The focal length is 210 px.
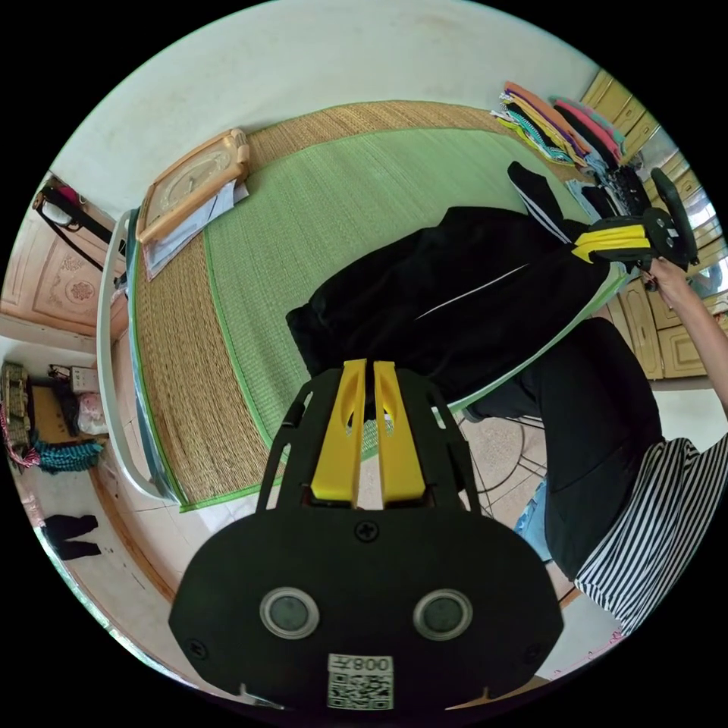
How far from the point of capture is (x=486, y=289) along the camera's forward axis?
359mm

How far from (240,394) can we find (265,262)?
270 mm

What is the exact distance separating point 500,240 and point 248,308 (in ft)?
1.803

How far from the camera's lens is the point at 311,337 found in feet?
1.154

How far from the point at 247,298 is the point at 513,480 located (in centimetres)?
139.6

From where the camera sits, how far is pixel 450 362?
1.150 feet

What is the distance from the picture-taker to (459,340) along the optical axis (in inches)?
13.85

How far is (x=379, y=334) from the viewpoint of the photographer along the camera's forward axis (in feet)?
1.147

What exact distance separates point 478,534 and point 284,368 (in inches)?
14.45

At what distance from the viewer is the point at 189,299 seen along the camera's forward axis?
372 millimetres

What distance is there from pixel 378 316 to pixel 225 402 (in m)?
0.330

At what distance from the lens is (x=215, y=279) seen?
37.2 cm

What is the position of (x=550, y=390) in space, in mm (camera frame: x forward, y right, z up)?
(344, 377, -40)

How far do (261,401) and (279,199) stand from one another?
468 mm

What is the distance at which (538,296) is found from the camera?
0.356m

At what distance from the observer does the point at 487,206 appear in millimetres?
393

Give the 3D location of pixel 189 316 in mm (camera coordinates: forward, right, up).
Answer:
(369, -399, 121)

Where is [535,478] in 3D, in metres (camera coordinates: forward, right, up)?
(0.926, 0.981, -0.628)
